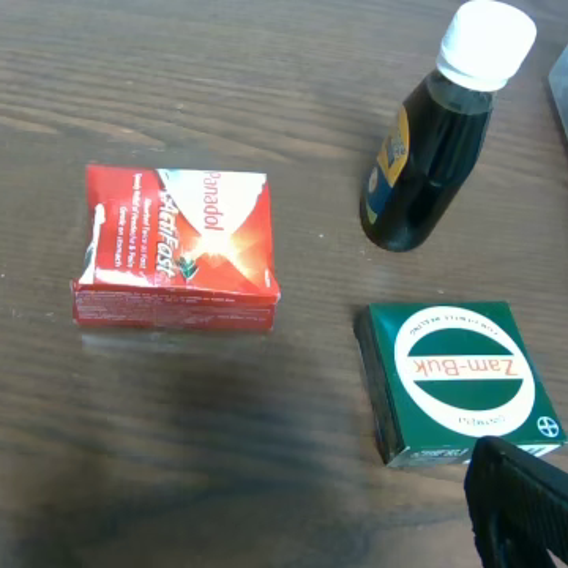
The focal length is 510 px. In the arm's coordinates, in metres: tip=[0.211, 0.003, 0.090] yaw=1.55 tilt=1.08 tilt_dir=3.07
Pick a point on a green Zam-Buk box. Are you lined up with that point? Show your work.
Green Zam-Buk box: at (455, 385)
Going straight down, the gripper lands at: (179, 553)
Error right in the image ≈ 0.103 m
Error up in the image ≈ 0.056 m
Image right, in the arm's axes = (cos(yaw), sin(yaw)) = (cos(1.55), sin(1.55)) = (0.021, 1.000)
Image up, in the arm's axes = (-sin(yaw), cos(yaw)) = (-1.000, 0.021)
Move = error right × image right + error up × image up = 0.103 × (0.021, 1.000) + 0.056 × (-1.000, 0.021) = (-0.054, 0.104) m
New position = tip + move = (0.211, 0.003) + (-0.054, 0.104) = (0.157, 0.107) m
Distance to move = √((-0.054)² + 0.104²) = 0.117 m
Lined up (within 0.02 m)? 0.117 ≥ 0.02, so no
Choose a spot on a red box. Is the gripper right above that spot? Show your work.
Red box: at (179, 273)
Going straight down, the gripper lands at: (179, 553)
Error right in the image ≈ -0.006 m
Error up in the image ≈ 0.098 m
Image right, in the arm's axes = (cos(yaw), sin(yaw)) = (cos(1.55), sin(1.55)) = (0.021, 1.000)
Image up, in the arm's axes = (-sin(yaw), cos(yaw)) = (-1.000, 0.021)
Move = error right × image right + error up × image up = -0.006 × (0.021, 1.000) + 0.098 × (-1.000, 0.021) = (-0.098, -0.004) m
New position = tip + move = (0.211, 0.003) + (-0.098, -0.004) = (0.113, -0.001) m
Distance to move = √((-0.098)² + (-0.004)²) = 0.098 m
Lined up (within 0.02 m)? 0.098 ≥ 0.02, so no
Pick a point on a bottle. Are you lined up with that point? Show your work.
Bottle: at (426, 156)
Going straight down, the gripper lands at: (179, 553)
Error right in the image ≈ 0.098 m
Error up in the image ≈ 0.147 m
Image right, in the arm's axes = (cos(yaw), sin(yaw)) = (cos(1.55), sin(1.55)) = (0.021, 1.000)
Image up, in the arm's axes = (-sin(yaw), cos(yaw)) = (-1.000, 0.021)
Move = error right × image right + error up × image up = 0.098 × (0.021, 1.000) + 0.147 × (-1.000, 0.021) = (-0.145, 0.101) m
New position = tip + move = (0.211, 0.003) + (-0.145, 0.101) = (0.066, 0.104) m
Distance to move = √((-0.145)² + 0.101²) = 0.177 m
Lined up (within 0.02 m)? 0.177 ≥ 0.02, so no
